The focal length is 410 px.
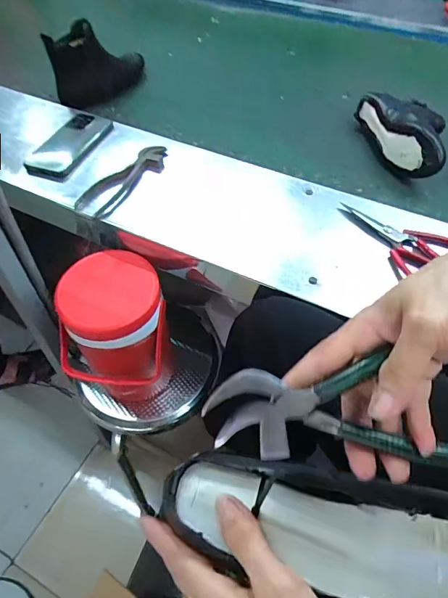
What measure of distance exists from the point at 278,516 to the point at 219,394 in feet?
0.285

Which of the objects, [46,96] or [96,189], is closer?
[96,189]

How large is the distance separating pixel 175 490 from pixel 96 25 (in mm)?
1129

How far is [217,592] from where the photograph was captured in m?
0.230

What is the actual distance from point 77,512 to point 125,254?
0.826 metres

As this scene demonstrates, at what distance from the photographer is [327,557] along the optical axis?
24.2 centimetres

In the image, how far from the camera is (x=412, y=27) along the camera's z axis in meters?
1.082

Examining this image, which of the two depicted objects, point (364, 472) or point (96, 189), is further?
point (96, 189)

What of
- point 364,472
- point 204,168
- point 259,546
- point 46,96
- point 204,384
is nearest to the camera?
point 259,546

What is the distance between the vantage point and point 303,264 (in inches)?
25.43

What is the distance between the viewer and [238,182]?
0.672 metres

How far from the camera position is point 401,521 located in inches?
9.93

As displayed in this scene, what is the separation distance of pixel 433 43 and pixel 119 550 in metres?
1.517

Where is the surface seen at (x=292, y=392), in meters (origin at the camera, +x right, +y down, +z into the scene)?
(0.042, 0.057, 0.249)

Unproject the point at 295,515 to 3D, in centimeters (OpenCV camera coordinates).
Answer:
(4.5, 13.7, 25.8)

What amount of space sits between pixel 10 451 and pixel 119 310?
87.7 centimetres

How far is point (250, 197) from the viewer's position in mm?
667

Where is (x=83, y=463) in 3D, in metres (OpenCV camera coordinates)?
(-0.398, 0.463, 1.147)

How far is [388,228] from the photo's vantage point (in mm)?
578

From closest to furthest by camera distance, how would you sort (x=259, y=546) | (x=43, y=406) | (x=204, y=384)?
1. (x=259, y=546)
2. (x=204, y=384)
3. (x=43, y=406)

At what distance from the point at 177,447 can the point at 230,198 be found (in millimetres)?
758

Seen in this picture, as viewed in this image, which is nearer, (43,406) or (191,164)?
(191,164)

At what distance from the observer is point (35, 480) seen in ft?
3.666
